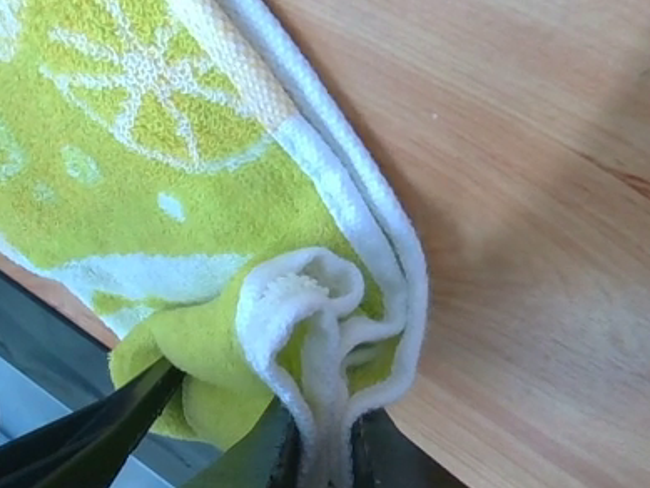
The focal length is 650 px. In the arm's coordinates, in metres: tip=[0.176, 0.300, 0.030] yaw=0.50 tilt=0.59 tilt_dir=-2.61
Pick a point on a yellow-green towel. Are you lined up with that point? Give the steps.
Yellow-green towel: pixel (67, 69)
Where the gripper would land: (369, 340)
Gap right in the picture ≈ -0.063 m
Gap up in the picture ≈ 0.060 m
Picture right, in the arm's axes = (cos(yaw), sin(yaw)) = (cos(0.50), sin(0.50)) = (0.878, 0.479)
Picture up, in the arm's axes = (-sin(yaw), cos(yaw)) = (-0.479, 0.878)
Move = gap right × picture right + gap up × picture up = -0.063 × (0.878, 0.479) + 0.060 × (-0.479, 0.878) = (-0.084, 0.023) m
New position = tip + move = (0.176, 0.300) + (-0.084, 0.023) = (0.092, 0.323) m
Distance to move = √((-0.084)² + 0.023²) = 0.087 m
Lined up (within 0.02 m)? 0.087 ≥ 0.02, so no
